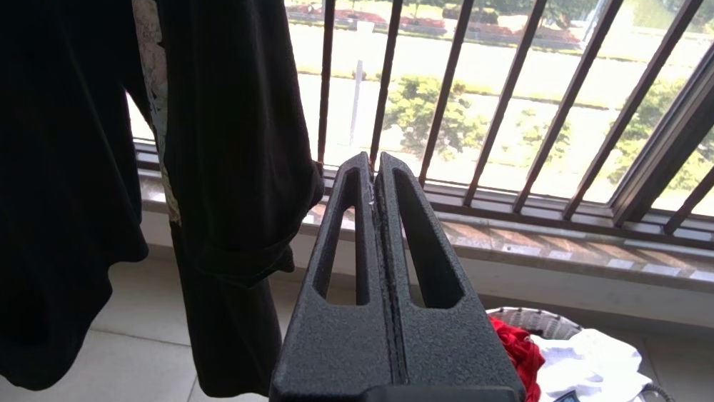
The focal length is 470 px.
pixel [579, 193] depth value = 1147 millimeters
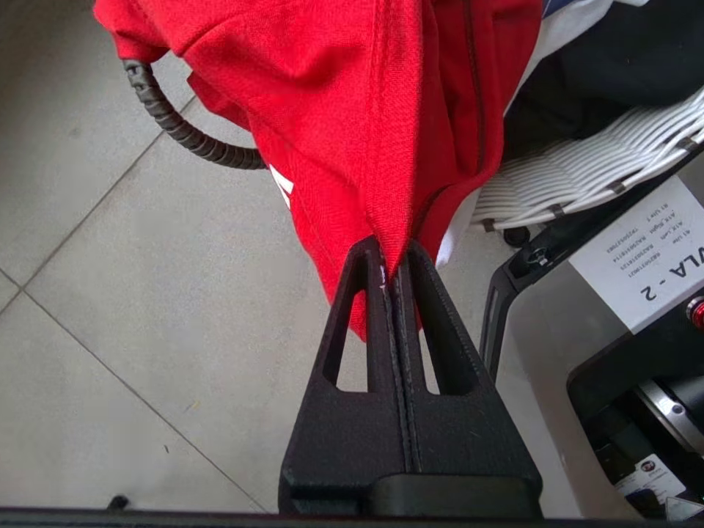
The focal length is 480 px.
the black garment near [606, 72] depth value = 303 millimeters
